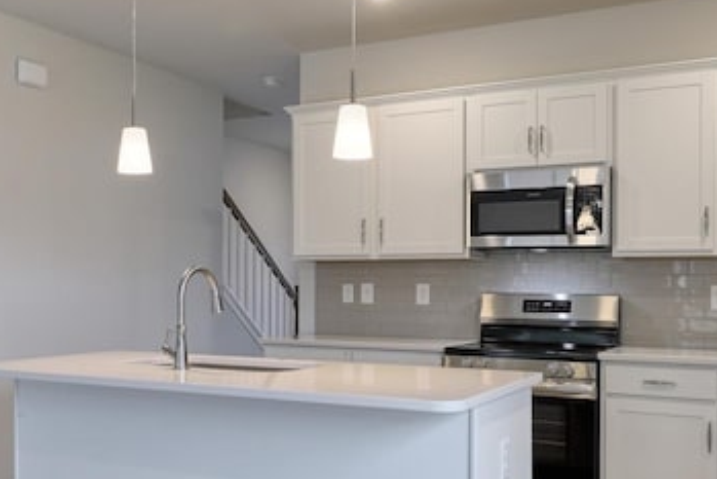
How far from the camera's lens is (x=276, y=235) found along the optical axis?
940 cm

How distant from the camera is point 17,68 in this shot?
4.65 meters

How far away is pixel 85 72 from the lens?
16.9 ft

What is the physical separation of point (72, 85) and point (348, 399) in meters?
3.58

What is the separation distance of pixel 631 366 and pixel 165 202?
133 inches

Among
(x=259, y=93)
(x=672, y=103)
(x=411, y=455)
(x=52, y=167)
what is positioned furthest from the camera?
(x=259, y=93)

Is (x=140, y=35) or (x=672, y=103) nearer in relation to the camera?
(x=672, y=103)

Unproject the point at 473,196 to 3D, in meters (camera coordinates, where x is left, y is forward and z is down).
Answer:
(-0.62, 4.54, -0.23)

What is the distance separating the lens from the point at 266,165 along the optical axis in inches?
363

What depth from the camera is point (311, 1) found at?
4.39 m

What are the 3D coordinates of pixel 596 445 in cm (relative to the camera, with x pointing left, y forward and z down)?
(-112, 392, 97)

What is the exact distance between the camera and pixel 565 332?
4.54 metres

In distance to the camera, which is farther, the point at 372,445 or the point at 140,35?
the point at 140,35

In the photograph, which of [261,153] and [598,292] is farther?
[261,153]

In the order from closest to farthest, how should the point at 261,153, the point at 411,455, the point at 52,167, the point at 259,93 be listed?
the point at 411,455 < the point at 52,167 < the point at 259,93 < the point at 261,153

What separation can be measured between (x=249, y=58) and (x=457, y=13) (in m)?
1.55

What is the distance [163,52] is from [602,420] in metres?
3.52

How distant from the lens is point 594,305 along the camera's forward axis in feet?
14.8

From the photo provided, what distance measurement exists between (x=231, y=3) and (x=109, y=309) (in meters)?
2.13

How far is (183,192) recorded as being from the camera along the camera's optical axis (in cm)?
601

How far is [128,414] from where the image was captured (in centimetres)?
294

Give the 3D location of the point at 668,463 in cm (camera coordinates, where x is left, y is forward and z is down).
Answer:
(-140, 378, 102)

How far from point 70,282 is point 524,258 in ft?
8.95
